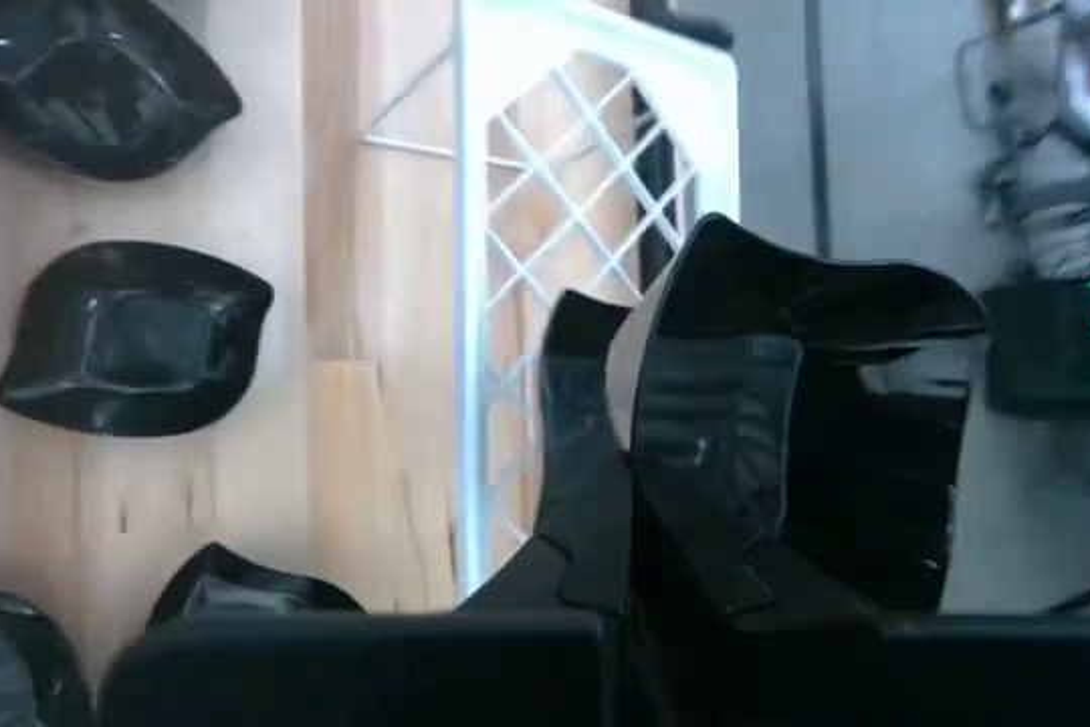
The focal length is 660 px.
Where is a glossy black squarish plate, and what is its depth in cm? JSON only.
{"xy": [136, 344], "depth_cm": 29.0}
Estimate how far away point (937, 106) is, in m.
2.338
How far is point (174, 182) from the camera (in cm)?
31.8
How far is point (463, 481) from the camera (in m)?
0.237
